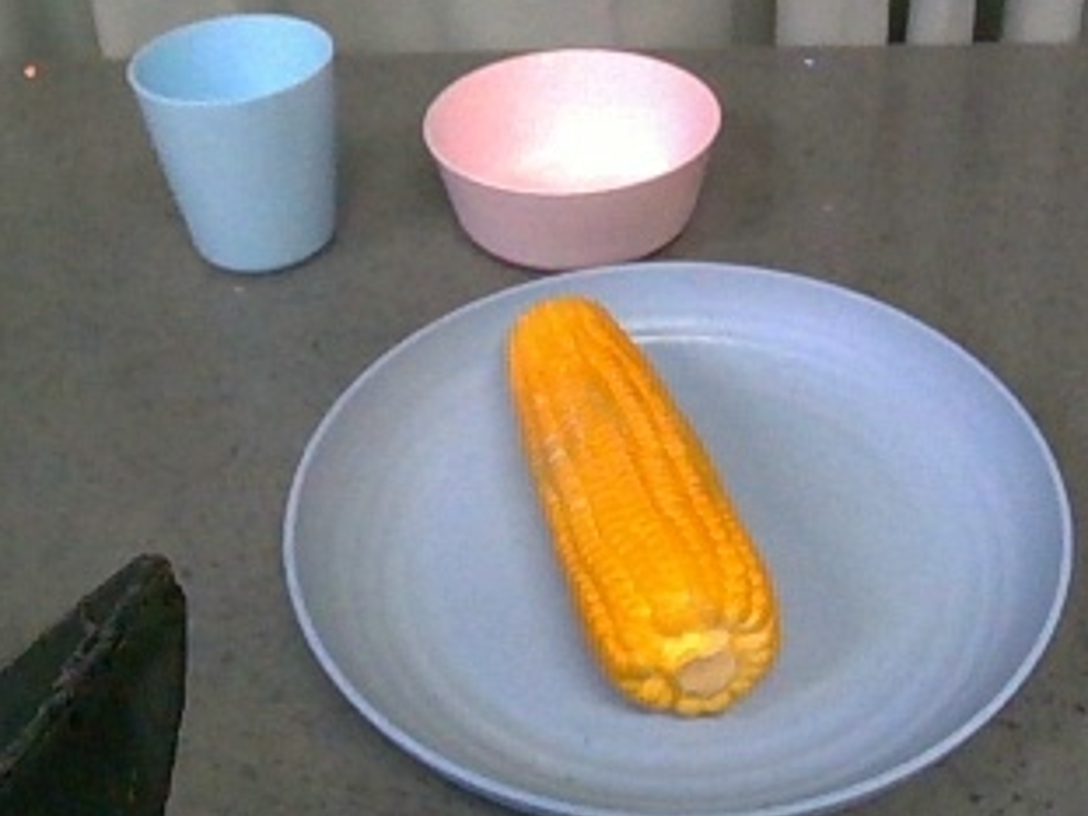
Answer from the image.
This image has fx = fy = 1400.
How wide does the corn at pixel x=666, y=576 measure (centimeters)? About 4.9 cm, judging by the image.
